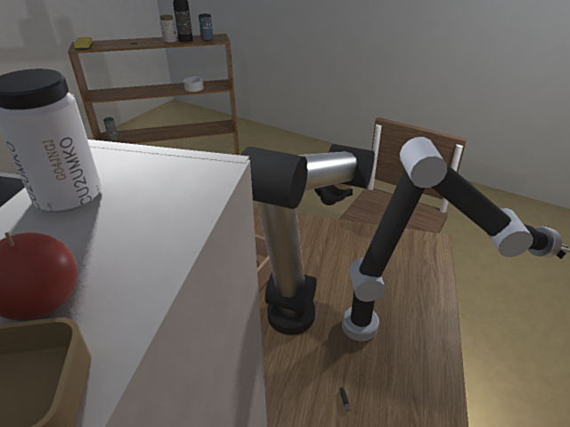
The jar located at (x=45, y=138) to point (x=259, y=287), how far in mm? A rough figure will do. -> 942mm.
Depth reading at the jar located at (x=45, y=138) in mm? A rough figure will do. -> 382mm.
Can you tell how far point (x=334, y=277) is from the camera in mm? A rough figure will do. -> 1314mm.
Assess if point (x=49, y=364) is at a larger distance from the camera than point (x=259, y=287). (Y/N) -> N.
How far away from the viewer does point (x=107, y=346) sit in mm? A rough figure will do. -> 307mm.
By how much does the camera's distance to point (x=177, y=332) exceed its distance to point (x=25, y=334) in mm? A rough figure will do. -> 63mm.
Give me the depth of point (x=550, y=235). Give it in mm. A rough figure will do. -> 956mm.
